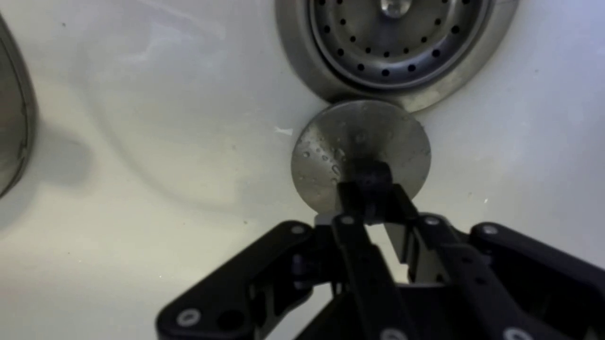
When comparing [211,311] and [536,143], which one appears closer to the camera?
[211,311]

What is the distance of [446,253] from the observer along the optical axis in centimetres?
10.0

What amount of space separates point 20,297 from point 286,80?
0.245 metres

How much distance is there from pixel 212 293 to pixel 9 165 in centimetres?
16.4

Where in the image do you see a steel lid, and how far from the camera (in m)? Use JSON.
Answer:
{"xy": [354, 130], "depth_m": 0.179}

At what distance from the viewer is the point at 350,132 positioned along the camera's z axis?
18.0 cm

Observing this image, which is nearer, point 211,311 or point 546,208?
point 211,311

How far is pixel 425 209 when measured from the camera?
22.5cm

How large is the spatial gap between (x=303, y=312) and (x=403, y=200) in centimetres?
15.0

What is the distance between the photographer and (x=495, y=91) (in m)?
0.182

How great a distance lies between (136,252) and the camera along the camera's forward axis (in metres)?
0.231

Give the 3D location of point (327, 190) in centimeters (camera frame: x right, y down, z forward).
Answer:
(1.2, 1.1, 19.3)

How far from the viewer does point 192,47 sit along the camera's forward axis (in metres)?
0.162

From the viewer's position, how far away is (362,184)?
162mm

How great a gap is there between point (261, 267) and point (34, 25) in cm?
15.2

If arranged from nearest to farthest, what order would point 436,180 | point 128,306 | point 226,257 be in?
point 436,180 < point 226,257 < point 128,306

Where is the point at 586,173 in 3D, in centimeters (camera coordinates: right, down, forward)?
(17.1, 0.1, 21.1)

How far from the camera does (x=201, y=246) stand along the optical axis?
23.0 centimetres
